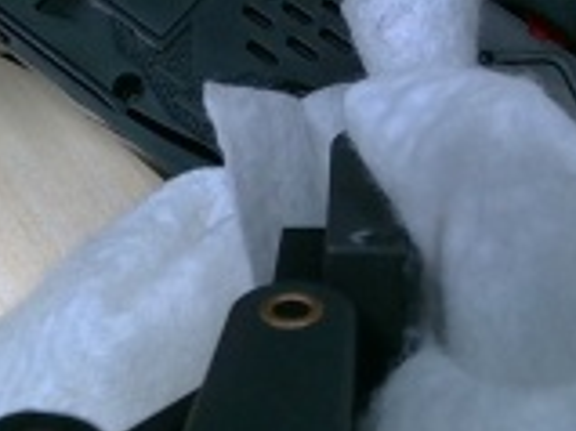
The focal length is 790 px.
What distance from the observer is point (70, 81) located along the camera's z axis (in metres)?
0.14

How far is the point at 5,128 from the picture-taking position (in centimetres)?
15.9

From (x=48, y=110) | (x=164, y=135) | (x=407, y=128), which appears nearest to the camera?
(x=407, y=128)

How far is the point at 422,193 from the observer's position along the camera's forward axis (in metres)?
0.08

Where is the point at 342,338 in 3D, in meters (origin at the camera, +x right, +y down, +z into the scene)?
(0.005, 0.010, 0.068)

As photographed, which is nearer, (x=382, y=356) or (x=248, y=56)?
(x=382, y=356)

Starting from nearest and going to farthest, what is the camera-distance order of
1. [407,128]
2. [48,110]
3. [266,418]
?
[266,418], [407,128], [48,110]

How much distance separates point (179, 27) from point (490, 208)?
0.247ft

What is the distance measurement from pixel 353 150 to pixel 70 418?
0.04 m

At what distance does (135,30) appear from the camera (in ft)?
0.45

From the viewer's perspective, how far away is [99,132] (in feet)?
0.52

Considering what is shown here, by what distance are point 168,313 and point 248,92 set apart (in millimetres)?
29

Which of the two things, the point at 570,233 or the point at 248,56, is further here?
the point at 248,56

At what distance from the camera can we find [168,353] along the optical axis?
0.321ft

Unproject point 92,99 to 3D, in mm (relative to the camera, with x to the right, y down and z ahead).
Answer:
(-33, -20, 135)

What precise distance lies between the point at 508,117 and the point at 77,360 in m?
0.06

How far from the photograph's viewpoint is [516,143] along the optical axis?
0.08 m

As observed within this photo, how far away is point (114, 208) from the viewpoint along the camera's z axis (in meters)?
0.15

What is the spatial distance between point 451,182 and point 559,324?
1.8cm

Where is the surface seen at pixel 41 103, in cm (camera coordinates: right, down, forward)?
(-4.9, -2.3, 16.1)

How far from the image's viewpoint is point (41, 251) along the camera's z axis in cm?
14.7

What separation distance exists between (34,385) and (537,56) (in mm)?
80

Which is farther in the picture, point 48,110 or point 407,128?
point 48,110
